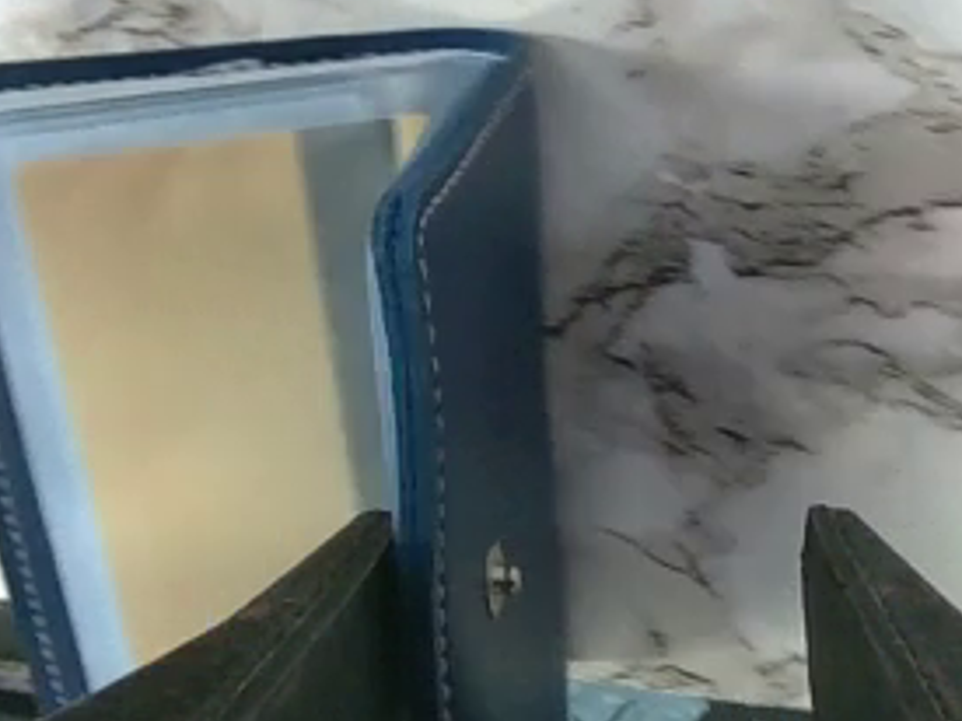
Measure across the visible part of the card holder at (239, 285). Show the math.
Actual size ≈ 11.2 cm
Edge pixels: (48, 701), (423, 33)
Apparent size = √((423 − 48)² + (701 − 33)²) = 766 px
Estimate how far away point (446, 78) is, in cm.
17.9
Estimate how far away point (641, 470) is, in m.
0.205
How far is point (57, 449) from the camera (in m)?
0.187
